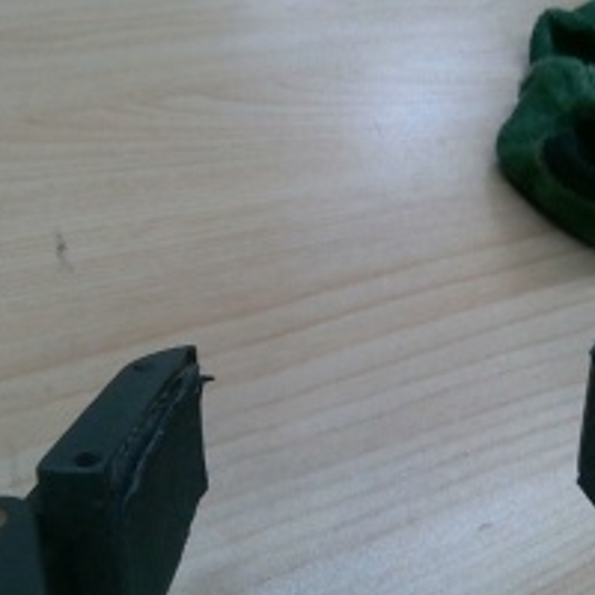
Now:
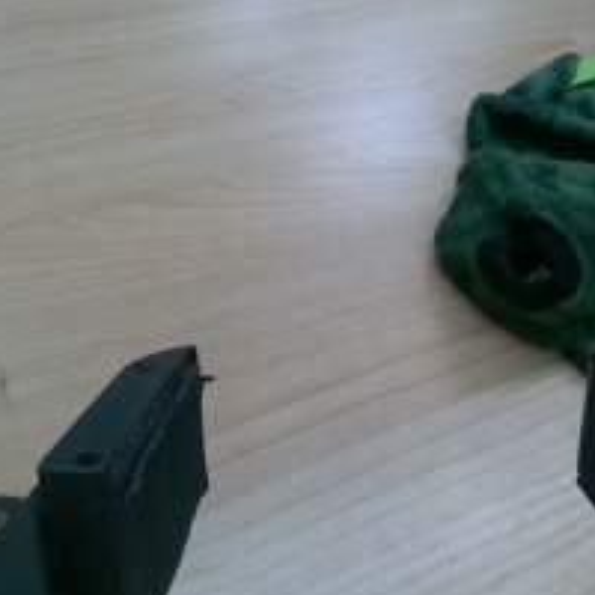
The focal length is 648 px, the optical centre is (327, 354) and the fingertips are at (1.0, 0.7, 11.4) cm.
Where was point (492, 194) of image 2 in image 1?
[557, 101]
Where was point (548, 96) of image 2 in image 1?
out of view
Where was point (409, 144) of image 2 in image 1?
[470, 59]
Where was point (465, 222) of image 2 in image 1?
[529, 125]
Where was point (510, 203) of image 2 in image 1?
[578, 104]
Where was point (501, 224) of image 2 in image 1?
[567, 125]
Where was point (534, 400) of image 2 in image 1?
[594, 300]
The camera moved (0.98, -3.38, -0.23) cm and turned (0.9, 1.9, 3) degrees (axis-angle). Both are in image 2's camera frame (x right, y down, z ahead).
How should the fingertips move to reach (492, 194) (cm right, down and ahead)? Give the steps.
In image 1: (557, 101)
Lens distortion: small
With the camera's turn undone = (557, 101) rotated by (-0.9, -1.9, -3) degrees = (519, 104)
Parallax in y = 104 - 194 = -90 px
Pixels from centre = 104 - 354 = -250 px
Depth = (focal length * move down - pixels from centre * move ahead) / parallax = (648 * (-3.38) - (-250) * (-0.23)) / (-90) = (-2190.24 - 57.5) / (-90) = -2247.74 / (-90) = 25.0 cm
Right of the camera = (x - centre x) * depth / focal length = (492 - 327) * 25.0 / 648 = 6.4 cm
Down from the camera = (y - centre y) * depth / focal length = (194 - 354) * 25.0 / 648 = -6.2 cm
Offset = (right, down, depth) - fingertips = (6.4, -6.2, 25.0) - (1.0, 0.7, 11.4) = (5.4, -6.9, 13.6) cm
Between the fingers? no
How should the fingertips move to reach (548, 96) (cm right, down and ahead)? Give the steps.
In image 1: out of view, so can't triangulate
Estimated depth: about 27.8 cm
Right of the camera = (x - centre x) * depth / focal length = (548 - 327) * 27.8 / 648 = 9.5 cm
Down from the camera = (y - centre y) * depth / focal length = (96 - 354) * 27.8 / 648 = -11.1 cm
Offset = (right, down, depth) - fingertips = (9.5, -11.1, 27.8) - (1.0, 0.7, 11.4) = (8.5, -11.8, 16.4) cm
Between the fingers? no
